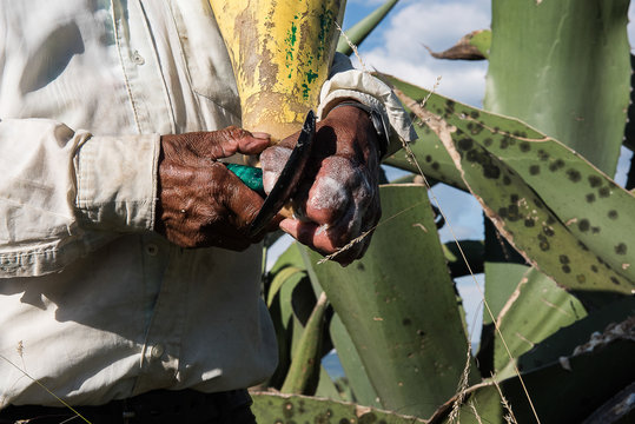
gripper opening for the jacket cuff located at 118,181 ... 8 cm.
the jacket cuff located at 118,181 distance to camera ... 121 cm.
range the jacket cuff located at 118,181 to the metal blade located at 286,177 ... 19 cm.
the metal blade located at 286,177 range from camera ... 115 cm.
